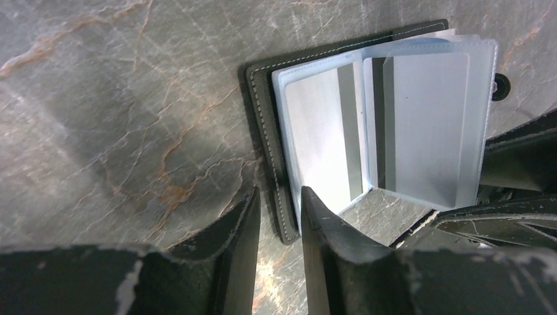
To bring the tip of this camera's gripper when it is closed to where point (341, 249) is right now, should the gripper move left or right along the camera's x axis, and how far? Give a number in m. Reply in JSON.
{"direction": "right", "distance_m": 0.017}

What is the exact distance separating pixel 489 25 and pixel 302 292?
266 millimetres

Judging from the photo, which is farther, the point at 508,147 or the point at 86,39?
the point at 508,147

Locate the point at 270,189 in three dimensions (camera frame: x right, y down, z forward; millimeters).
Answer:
(-7, 17, 157)

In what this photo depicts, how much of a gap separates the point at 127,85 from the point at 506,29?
31.7 centimetres

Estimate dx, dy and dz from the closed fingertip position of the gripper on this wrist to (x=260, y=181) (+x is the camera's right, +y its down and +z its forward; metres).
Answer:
(-0.010, -0.006, 0.003)

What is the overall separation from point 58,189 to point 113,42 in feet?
0.190

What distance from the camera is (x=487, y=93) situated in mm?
123

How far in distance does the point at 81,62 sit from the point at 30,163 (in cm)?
3.9

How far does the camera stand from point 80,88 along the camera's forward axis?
100 millimetres

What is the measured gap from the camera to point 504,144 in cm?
14.7

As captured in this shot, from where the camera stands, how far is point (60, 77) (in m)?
0.096

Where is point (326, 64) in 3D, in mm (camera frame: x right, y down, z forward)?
(22, -48, 145)

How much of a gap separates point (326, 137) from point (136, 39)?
0.099 m

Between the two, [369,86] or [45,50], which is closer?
[45,50]

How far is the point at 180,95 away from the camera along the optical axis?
11.9 centimetres

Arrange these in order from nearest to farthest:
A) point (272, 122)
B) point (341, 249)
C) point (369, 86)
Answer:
1. point (341, 249)
2. point (272, 122)
3. point (369, 86)

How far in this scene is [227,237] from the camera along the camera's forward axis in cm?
8.4

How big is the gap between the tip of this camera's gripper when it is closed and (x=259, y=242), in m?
0.035

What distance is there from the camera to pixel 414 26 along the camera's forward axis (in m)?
0.184

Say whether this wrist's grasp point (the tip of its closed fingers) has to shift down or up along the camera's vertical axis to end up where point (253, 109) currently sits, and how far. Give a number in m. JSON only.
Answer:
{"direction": "up", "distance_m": 0.042}

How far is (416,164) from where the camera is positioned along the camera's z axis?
158mm

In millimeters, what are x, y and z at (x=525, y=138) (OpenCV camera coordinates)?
(123, -10, 142)

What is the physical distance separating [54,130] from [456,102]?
16.5cm

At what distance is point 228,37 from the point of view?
0.405ft

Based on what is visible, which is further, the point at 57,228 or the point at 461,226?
the point at 461,226

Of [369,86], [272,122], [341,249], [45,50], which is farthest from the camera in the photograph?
[369,86]
